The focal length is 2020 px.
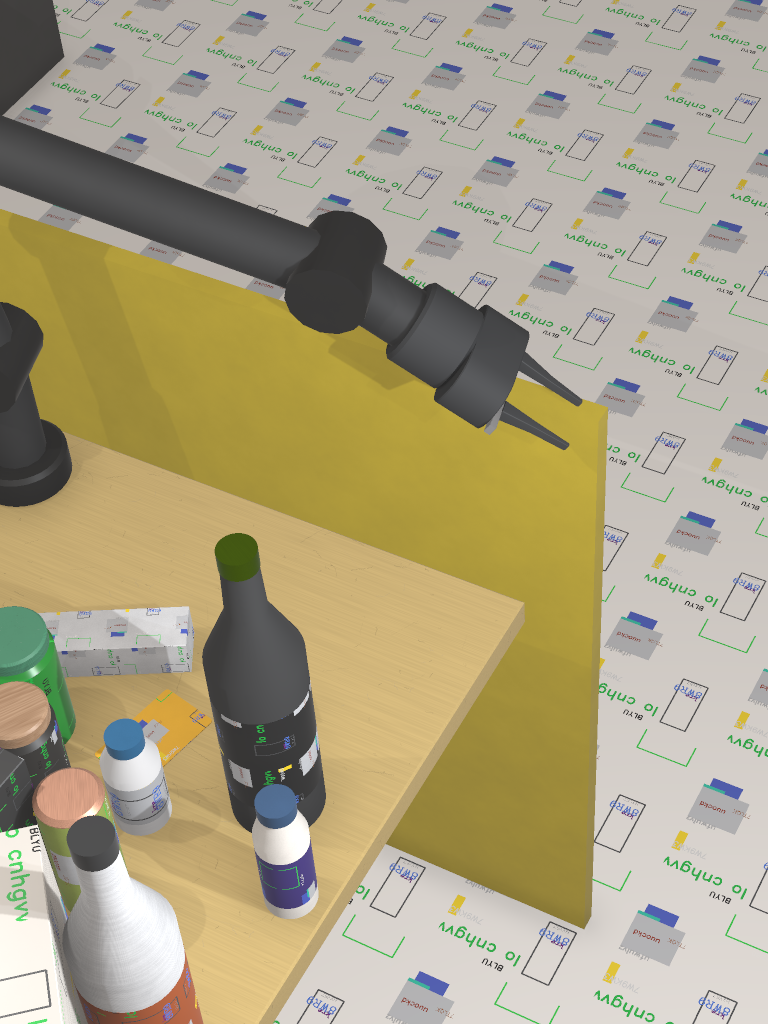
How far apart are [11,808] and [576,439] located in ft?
1.947

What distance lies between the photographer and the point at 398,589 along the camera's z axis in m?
1.750

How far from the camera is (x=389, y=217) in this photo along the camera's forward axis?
10.571 ft

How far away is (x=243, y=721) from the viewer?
1.473 meters

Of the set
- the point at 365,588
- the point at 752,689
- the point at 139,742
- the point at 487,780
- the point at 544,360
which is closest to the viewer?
the point at 139,742

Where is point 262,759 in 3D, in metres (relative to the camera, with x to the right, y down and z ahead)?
(-0.091, 0.185, 1.506)

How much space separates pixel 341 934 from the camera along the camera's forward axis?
234.6 cm

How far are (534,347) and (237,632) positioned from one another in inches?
64.48

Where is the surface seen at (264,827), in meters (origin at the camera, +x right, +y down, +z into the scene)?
(-0.087, 0.228, 1.460)

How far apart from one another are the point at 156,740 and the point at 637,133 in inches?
77.14

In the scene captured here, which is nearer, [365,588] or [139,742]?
[139,742]

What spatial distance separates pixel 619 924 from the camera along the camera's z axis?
2.333 meters

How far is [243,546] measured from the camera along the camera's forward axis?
4.558 ft

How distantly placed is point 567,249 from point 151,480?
143.3 cm

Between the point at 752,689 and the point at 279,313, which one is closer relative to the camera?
the point at 279,313

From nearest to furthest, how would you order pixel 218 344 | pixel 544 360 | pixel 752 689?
pixel 218 344, pixel 752 689, pixel 544 360

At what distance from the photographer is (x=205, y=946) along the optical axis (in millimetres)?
1523

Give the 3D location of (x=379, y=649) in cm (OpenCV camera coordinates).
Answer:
(-0.4, 11.6, 170.6)

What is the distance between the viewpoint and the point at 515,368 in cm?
161.9

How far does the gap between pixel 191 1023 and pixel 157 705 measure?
1.171 feet

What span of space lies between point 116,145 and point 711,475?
121.9cm

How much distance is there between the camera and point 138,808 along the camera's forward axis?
1566 mm
